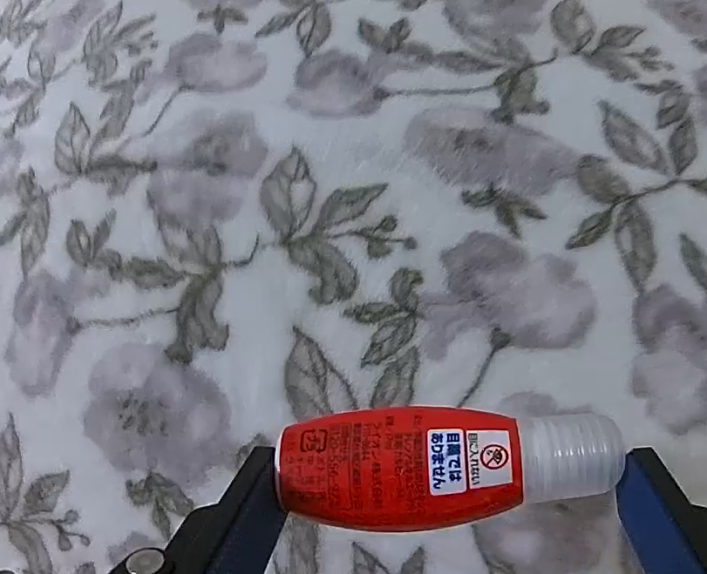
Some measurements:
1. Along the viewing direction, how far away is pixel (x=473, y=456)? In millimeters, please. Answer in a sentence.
The camera is separated from pixel (x=473, y=456) by 103 mm.
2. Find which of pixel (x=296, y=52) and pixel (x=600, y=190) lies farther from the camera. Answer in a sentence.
From the camera's viewpoint, the farther of pixel (x=296, y=52) and pixel (x=600, y=190) is pixel (x=296, y=52).
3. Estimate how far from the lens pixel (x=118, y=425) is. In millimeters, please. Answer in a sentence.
By my estimate, pixel (x=118, y=425) is 213 mm from the camera.
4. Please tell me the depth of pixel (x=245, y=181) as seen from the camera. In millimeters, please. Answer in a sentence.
The z-distance from the camera to pixel (x=245, y=181) is 245 mm.
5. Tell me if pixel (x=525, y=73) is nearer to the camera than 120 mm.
no
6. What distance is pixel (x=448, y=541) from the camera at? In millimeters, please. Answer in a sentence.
Pixel (x=448, y=541) lies at roughly 182 mm from the camera.
